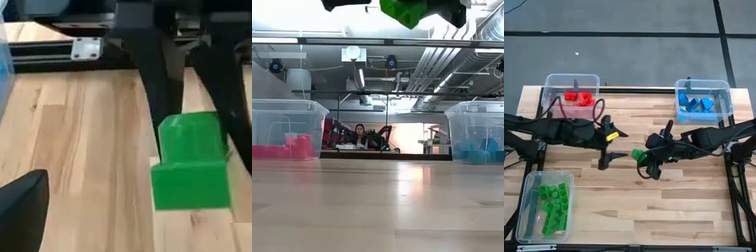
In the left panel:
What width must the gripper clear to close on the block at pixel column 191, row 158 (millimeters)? Probably around 30 mm.
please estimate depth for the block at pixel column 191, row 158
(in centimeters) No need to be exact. Close to 15 cm.
